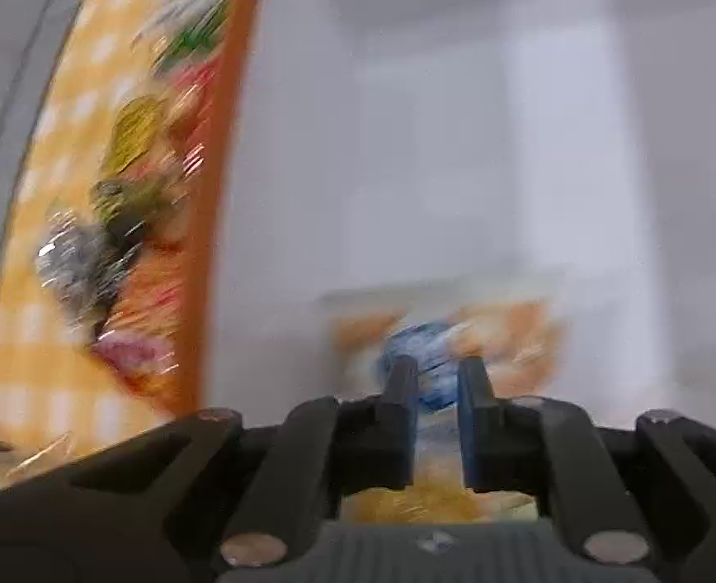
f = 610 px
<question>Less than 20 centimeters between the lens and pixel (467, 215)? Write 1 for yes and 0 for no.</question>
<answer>0</answer>
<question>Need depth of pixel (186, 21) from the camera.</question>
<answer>About 41.7 centimeters.</answer>
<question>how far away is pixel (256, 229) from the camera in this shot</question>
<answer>Approximately 23.7 centimeters.</answer>
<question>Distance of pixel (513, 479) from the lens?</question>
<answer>It's 9.0 centimeters away.</answer>
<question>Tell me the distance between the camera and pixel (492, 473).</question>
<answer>Depth: 9.0 centimeters.</answer>
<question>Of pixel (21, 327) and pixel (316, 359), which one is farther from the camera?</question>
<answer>It would be pixel (21, 327).</answer>
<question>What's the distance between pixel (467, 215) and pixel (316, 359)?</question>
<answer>Roughly 9.7 centimeters in a straight line.</answer>
